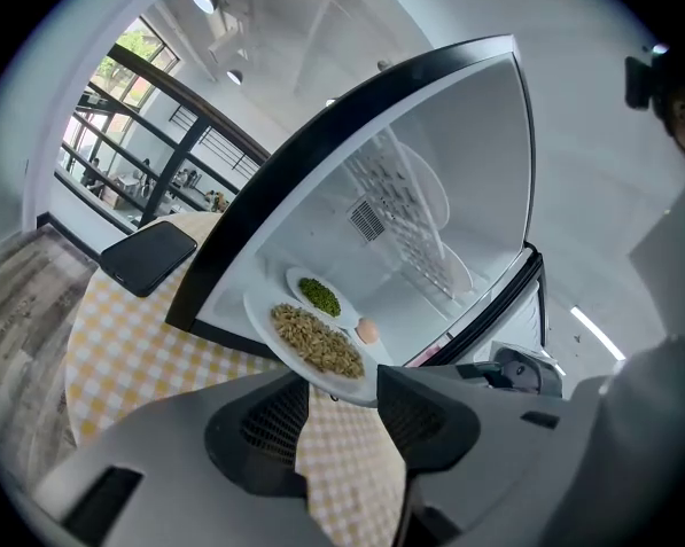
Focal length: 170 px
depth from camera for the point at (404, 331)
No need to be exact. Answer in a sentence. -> From where the picture was taken, the point at (404, 331) is about 0.37 m away.
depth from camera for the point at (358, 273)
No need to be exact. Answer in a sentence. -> From where the picture was taken, the point at (358, 273) is about 0.43 m away.
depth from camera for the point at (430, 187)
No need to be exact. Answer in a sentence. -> From where the picture was taken, the point at (430, 187) is about 0.16 m away.
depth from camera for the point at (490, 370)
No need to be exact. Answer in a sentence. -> From where the picture was taken, the point at (490, 370) is about 0.11 m away.
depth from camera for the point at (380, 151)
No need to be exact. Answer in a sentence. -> From where the picture was taken, the point at (380, 151) is about 0.16 m away.
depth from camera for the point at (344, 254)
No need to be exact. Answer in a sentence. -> From where the picture was taken, the point at (344, 254) is about 0.38 m away.
